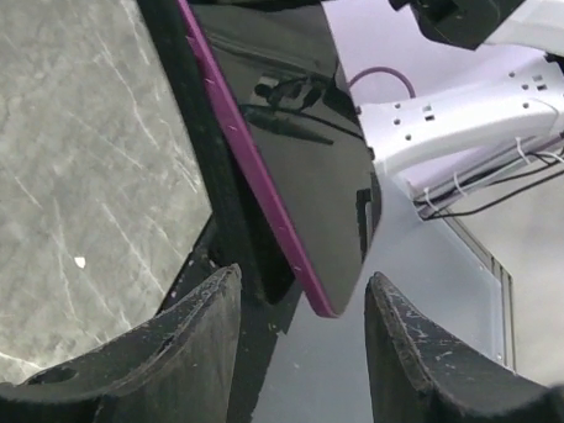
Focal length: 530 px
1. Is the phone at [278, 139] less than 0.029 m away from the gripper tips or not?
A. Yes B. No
B.
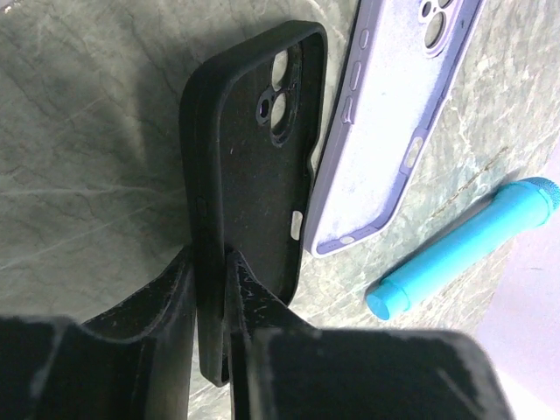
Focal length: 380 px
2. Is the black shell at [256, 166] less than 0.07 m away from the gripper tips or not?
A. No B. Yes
B.
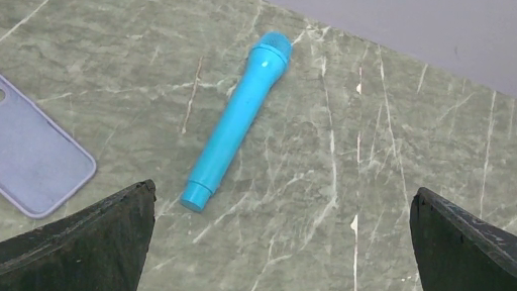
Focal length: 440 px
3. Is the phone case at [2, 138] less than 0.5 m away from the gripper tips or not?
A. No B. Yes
B.
